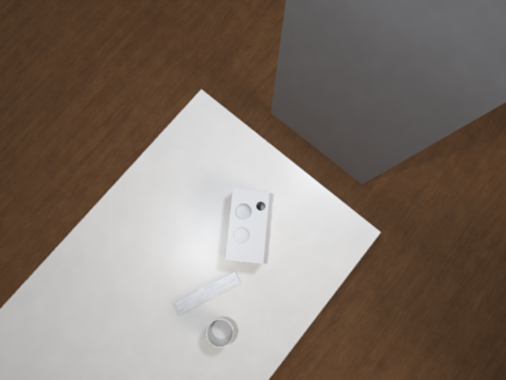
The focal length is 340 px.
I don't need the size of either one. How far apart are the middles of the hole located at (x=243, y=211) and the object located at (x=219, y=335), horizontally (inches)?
9.5
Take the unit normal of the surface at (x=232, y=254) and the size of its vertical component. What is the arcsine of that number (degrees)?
90
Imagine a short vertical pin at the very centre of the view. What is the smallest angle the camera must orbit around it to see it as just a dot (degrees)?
10
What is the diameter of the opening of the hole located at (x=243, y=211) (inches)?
1.3
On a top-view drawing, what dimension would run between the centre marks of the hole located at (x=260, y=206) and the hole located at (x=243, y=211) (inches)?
1.5
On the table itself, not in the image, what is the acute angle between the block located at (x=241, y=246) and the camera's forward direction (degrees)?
5
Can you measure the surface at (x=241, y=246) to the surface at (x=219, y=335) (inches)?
7.4
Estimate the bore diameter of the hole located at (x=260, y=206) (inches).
0.8
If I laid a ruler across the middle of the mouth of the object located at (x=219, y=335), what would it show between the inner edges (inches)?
2.0
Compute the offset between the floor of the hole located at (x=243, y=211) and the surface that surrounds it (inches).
0.4
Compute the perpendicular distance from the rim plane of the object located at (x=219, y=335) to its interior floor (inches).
1.5
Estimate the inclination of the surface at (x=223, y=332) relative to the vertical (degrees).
89
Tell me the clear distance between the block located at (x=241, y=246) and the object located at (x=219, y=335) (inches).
4.4
